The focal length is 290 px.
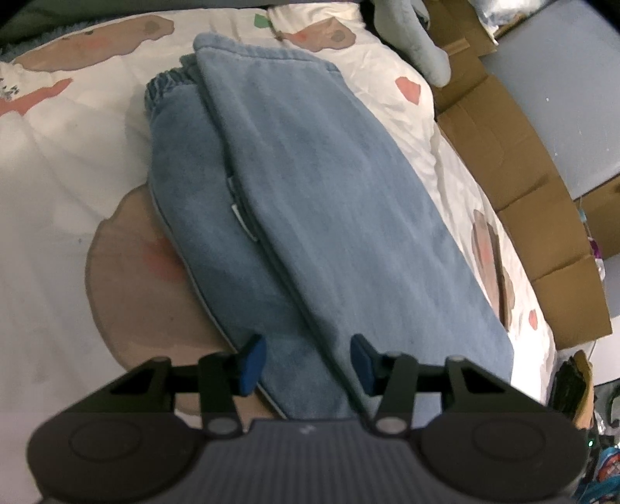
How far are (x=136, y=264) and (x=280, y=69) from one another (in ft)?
0.626

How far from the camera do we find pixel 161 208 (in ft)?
0.486

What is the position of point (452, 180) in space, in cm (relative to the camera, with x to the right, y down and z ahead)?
(25.8, -14.9, 43.7)

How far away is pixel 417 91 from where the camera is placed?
16.58 inches

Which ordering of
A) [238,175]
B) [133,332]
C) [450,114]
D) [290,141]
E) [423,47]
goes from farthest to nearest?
1. [450,114]
2. [423,47]
3. [290,141]
4. [238,175]
5. [133,332]

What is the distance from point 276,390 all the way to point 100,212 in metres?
0.153

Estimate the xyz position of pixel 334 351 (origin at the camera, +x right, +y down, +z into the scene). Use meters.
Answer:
(0.018, 0.052, 0.167)

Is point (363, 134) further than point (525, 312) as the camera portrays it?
No

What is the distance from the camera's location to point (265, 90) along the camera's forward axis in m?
0.183

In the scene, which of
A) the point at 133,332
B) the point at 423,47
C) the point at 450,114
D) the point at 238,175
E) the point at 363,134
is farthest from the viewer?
the point at 450,114

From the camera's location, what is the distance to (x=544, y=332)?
20.12 inches

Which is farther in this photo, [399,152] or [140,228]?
[399,152]

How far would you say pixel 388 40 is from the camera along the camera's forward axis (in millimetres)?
416

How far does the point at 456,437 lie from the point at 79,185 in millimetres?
221

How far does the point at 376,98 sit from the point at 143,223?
1.263 ft

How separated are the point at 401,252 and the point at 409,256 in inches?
0.50

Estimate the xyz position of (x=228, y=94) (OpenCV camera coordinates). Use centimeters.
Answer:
(-4.9, -11.0, 15.3)

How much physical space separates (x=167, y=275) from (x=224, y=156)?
7.8 cm

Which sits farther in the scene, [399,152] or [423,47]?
[423,47]

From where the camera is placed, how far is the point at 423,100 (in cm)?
43.3

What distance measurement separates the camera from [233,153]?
154 mm

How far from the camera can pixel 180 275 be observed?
0.158m

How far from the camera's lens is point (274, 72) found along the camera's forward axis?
193 mm
